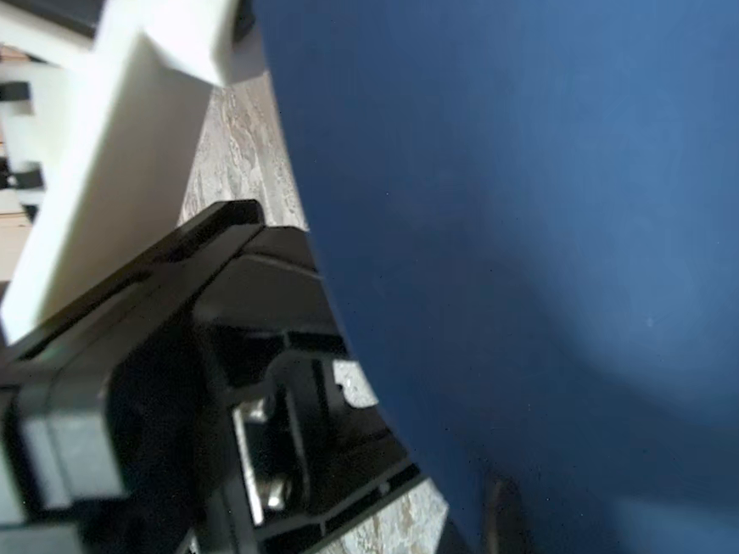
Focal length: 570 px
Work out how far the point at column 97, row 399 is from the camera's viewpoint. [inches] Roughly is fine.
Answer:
approx. 4 in
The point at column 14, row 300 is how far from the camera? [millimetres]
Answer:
approx. 121 mm
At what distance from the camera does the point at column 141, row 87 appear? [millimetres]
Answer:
approx. 114 mm
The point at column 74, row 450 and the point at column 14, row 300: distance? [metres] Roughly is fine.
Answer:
approx. 0.03 m
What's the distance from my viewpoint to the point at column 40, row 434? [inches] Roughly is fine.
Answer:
approx. 4 in
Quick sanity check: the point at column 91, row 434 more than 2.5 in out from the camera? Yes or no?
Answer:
yes
